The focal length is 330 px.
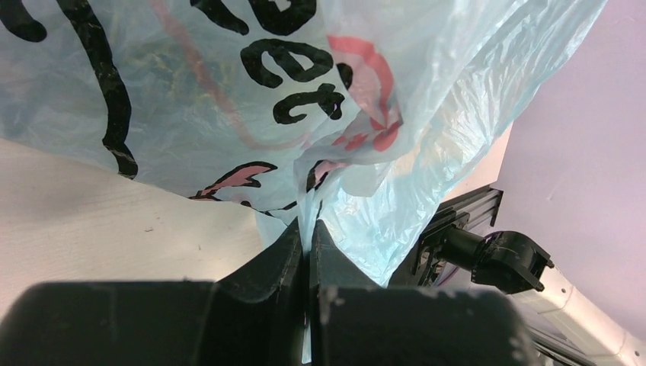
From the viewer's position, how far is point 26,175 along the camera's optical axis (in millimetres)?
149

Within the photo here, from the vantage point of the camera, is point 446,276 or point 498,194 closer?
point 446,276

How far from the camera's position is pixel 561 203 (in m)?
0.702

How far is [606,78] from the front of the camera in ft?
2.025

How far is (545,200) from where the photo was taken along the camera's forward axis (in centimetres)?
72.4

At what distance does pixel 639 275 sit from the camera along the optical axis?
63.3cm

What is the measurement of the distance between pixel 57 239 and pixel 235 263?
0.390 feet

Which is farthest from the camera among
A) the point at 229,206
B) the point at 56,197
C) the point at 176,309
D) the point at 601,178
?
the point at 601,178

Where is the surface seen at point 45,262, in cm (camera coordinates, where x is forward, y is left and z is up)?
(16.5, 13.9, -3.8)

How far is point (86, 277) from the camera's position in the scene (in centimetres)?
18.1

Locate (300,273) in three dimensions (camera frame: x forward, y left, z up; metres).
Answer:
(0.106, 0.007, -0.028)

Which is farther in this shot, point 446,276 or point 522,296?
point 446,276

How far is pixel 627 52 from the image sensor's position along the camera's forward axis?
0.594 m

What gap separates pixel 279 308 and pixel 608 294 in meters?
0.875

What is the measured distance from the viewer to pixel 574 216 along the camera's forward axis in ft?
2.261

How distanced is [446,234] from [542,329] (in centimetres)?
38.7
